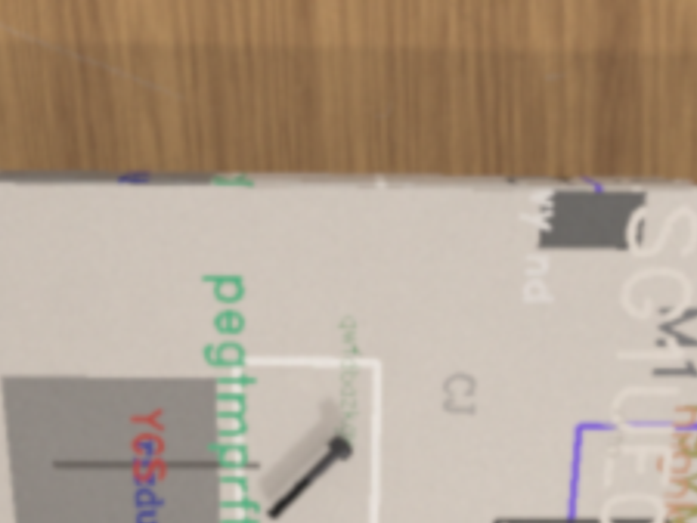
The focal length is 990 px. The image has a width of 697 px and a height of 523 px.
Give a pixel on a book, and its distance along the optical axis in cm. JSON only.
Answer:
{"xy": [475, 502], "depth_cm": 22.4}

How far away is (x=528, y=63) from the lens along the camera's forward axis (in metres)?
0.221

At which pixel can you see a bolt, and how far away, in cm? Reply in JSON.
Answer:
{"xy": [311, 475], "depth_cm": 21.8}

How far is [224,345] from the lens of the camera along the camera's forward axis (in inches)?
8.52

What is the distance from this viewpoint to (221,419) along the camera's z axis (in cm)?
22.0

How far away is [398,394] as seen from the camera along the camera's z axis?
0.219 metres

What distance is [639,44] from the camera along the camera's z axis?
0.220 m

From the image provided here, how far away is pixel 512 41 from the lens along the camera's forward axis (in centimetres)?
22.0
